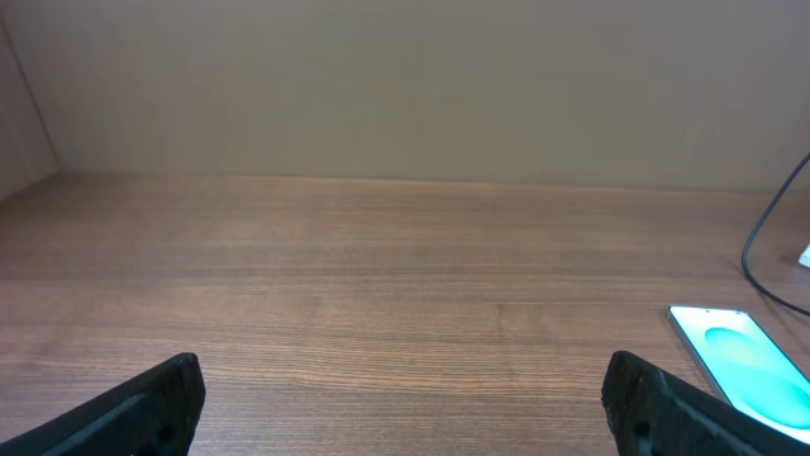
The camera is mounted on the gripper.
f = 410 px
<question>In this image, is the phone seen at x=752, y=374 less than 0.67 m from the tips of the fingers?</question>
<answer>yes</answer>
